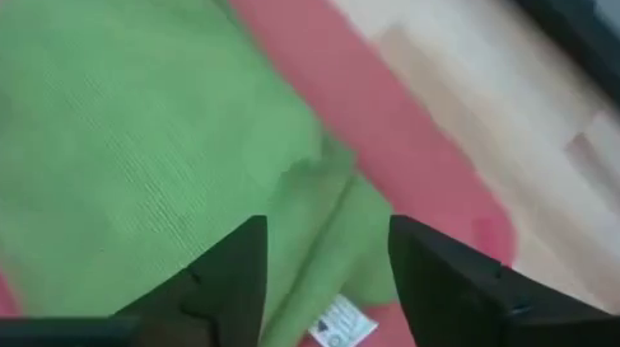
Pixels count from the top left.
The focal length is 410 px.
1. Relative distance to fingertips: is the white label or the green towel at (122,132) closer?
The white label
